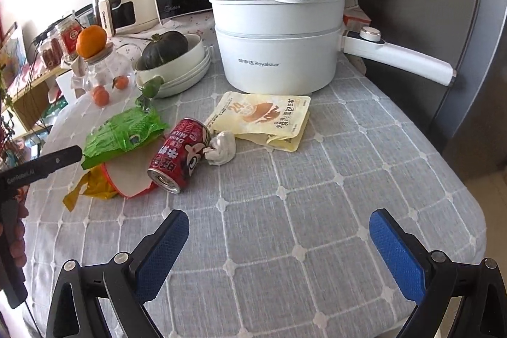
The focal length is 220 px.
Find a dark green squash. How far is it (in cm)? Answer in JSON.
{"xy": [167, 46], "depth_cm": 32.8}
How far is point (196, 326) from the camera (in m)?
0.15
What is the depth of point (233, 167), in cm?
27.0
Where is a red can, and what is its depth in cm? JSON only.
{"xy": [175, 162], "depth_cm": 22.4}
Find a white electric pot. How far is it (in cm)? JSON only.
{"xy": [281, 33], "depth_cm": 25.1}
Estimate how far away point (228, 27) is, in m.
0.27
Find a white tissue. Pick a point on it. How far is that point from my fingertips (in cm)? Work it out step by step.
Where the fingertips would meet: pixel (281, 208), depth ≈ 12.9 cm
White tissue: pixel (220, 151), depth ≈ 25.9 cm
Forward = object depth - fingertip depth = 25.9 - 12.9 = 13.0 cm
Right of the fingertips ≈ -7.4 cm
Down from the fingertips ≈ -3.2 cm
Distance = √(forward² + right² + down²) = √(13.0² + (-7.4)² + (-3.2)²) = 15.3 cm
